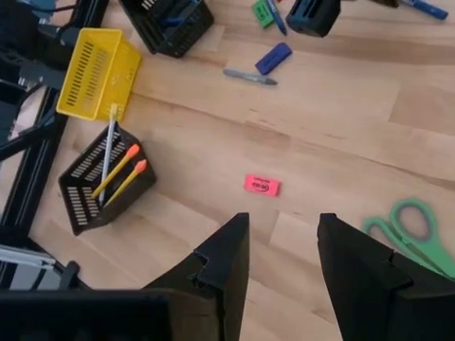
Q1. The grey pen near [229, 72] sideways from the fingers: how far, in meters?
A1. Left by 0.052 meters.

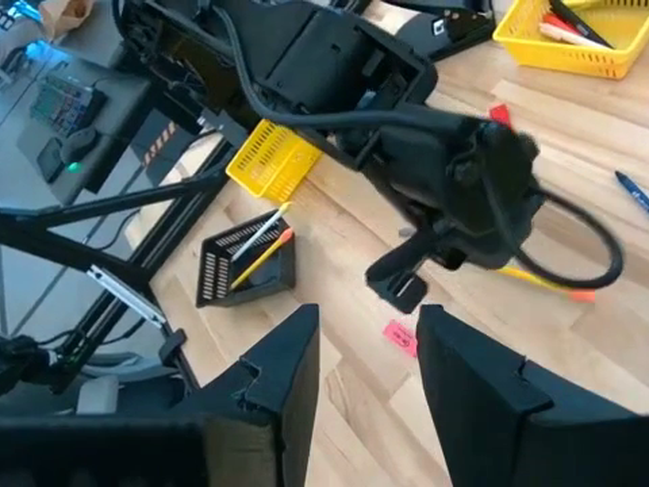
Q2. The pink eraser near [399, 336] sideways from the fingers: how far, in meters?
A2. Right by 0.066 meters.

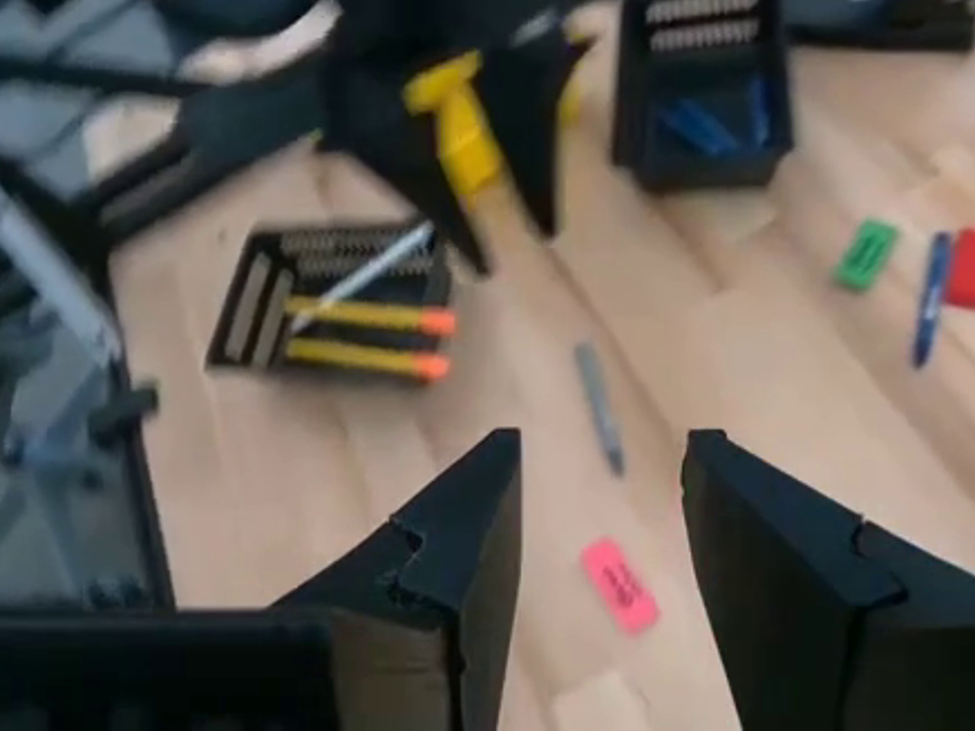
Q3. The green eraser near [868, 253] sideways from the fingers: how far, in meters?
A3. Right by 0.188 meters.

